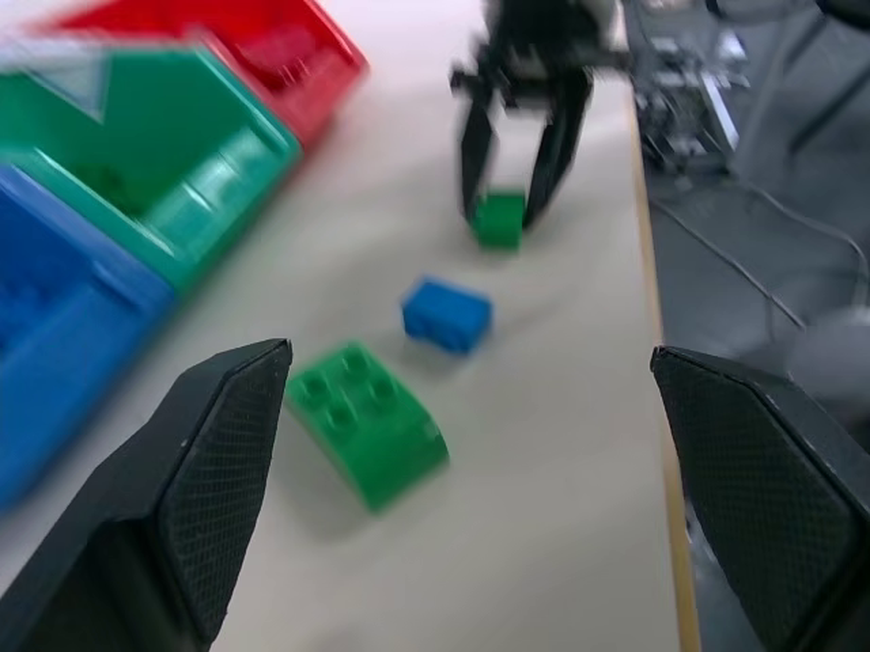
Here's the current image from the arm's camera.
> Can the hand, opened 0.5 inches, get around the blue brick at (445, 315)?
No
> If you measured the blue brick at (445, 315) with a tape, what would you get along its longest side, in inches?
It measures roughly 1.4 inches.
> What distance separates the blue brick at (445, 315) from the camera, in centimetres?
Around 21.1 centimetres.
